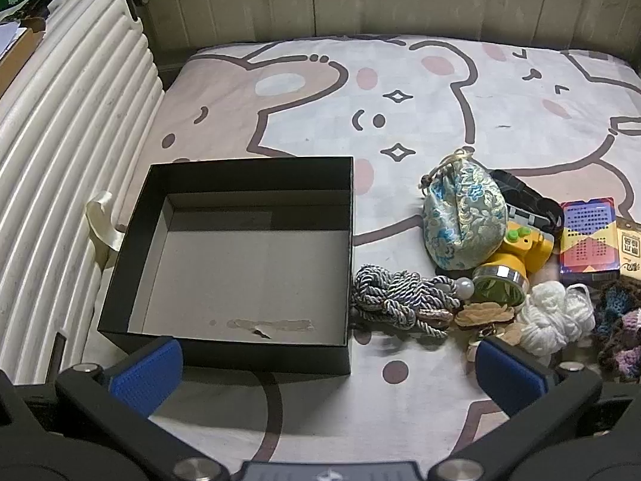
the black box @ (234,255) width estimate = 21 cm
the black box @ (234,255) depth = 42 cm
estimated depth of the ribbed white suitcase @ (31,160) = 35 cm
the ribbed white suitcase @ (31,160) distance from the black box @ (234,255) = 22 cm
